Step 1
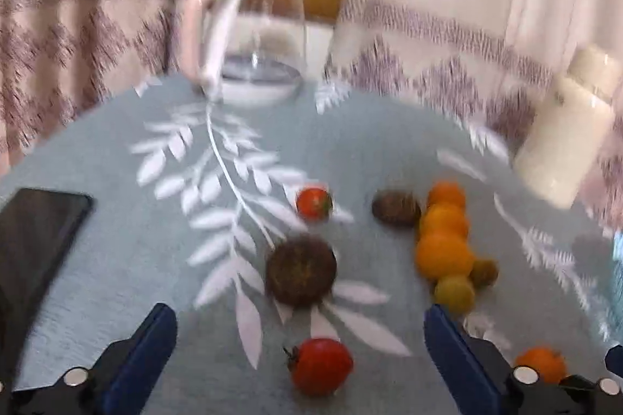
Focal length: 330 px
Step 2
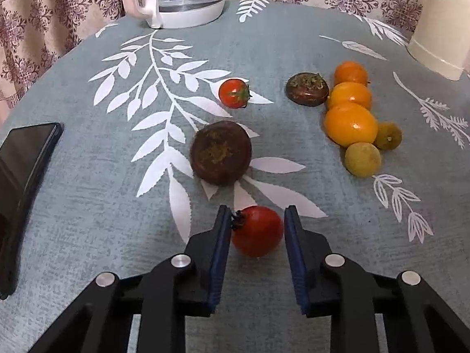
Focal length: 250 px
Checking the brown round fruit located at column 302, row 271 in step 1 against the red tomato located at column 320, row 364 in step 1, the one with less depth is the red tomato.
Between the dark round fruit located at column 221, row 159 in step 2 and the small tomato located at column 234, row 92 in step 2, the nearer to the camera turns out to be the dark round fruit.
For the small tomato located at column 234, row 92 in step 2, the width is 1.1 in.
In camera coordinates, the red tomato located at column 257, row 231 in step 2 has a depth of 4.5 in.
